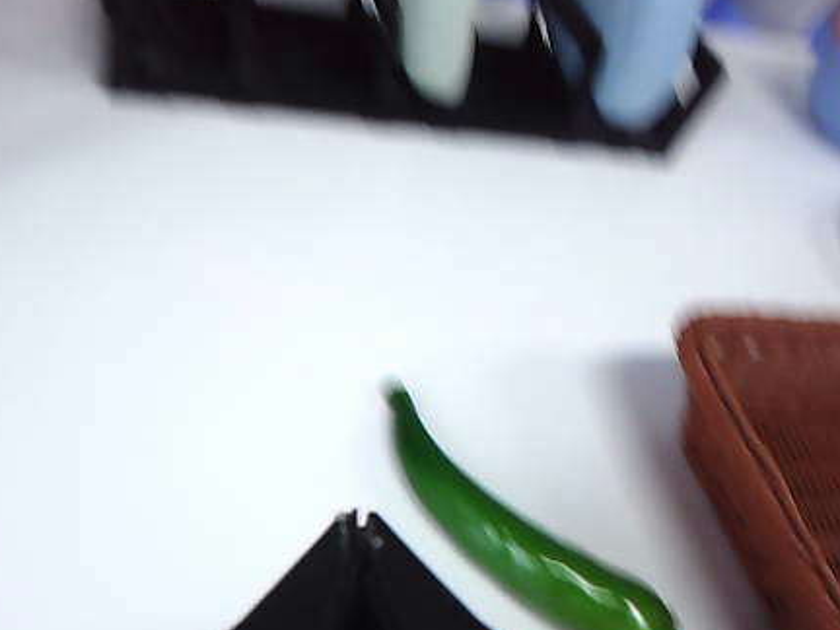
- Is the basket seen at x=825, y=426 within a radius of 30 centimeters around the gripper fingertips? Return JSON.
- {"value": false}
